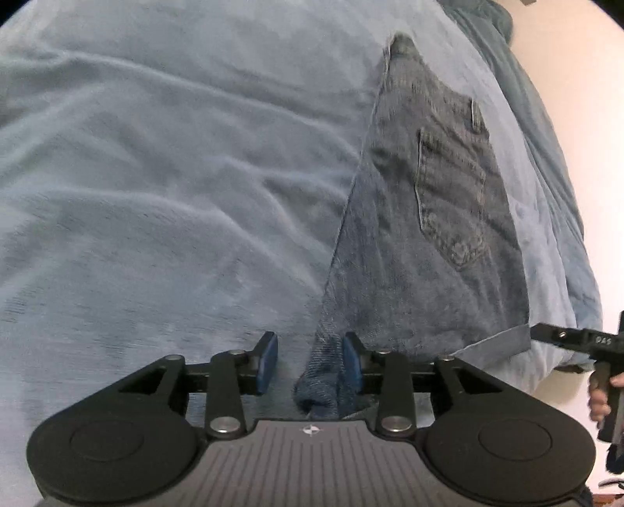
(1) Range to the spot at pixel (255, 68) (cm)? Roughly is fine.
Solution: Its depth is about 20cm.
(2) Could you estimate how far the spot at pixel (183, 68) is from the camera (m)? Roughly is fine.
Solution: It's about 0.17m away.
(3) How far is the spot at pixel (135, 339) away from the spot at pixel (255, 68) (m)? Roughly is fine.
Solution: ~0.22m
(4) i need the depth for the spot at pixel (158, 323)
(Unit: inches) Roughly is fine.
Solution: I'd estimate 6in.
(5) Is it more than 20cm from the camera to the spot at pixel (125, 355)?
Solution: no
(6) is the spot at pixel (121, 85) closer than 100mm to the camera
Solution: no
